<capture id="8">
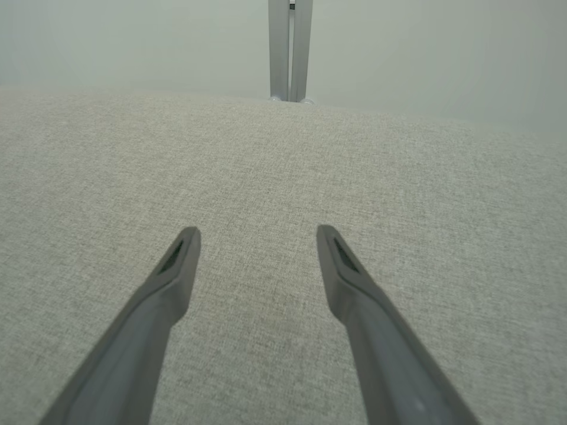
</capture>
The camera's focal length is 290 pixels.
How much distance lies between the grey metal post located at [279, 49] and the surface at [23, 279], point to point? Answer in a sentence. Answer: The segment joining the grey metal post located at [279, 49] and the surface at [23, 279] has a length of 569 mm.
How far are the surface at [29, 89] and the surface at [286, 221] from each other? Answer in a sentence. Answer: The surface at [29, 89] and the surface at [286, 221] sit about 444 mm from each other.
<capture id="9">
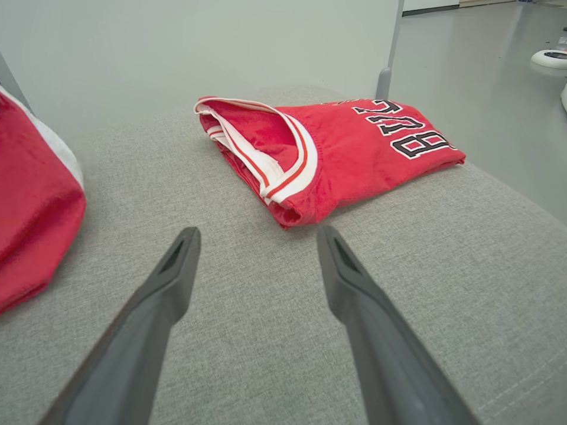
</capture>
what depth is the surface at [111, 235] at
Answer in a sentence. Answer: The picture puts the surface at [111, 235] at a depth of 217 mm.
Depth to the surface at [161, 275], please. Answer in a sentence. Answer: The surface at [161, 275] is at a depth of 81 mm.
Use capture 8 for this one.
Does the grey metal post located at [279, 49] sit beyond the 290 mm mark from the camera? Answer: yes
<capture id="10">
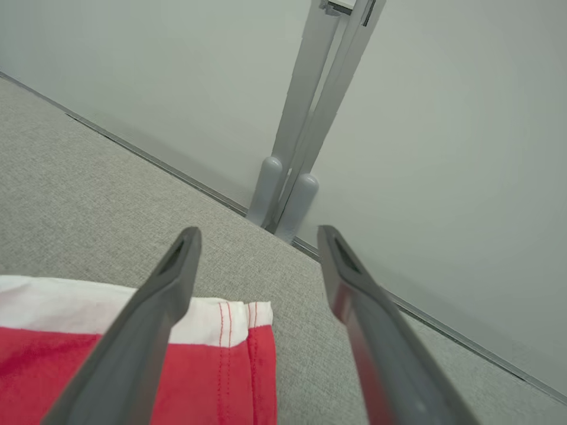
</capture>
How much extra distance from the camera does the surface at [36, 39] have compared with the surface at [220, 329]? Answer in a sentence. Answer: Compared with the surface at [220, 329], the surface at [36, 39] is farther from the lens by 348 mm.
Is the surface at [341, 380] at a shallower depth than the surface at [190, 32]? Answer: yes
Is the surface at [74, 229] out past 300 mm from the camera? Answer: no
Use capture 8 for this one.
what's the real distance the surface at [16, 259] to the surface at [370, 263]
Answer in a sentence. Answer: In the real scene, the surface at [16, 259] and the surface at [370, 263] are separated by 206 mm, point to point.
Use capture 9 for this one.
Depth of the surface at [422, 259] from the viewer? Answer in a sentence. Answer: The z-distance from the camera to the surface at [422, 259] is 221 mm.
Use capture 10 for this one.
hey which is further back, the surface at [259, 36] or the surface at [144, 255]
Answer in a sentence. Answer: Comparing the surface at [144, 255] and the surface at [259, 36], the more distant object is the surface at [259, 36].
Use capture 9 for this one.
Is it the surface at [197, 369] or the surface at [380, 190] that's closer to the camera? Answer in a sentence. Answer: Looking at the surface at [197, 369] and the surface at [380, 190], the camera sits closer to the surface at [197, 369].
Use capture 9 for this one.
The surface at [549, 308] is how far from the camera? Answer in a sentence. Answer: The range from the camera to the surface at [549, 308] is 207 mm.
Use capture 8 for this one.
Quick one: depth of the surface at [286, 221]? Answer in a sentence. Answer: Along the camera's viewing axis, the surface at [286, 221] is 180 mm out.
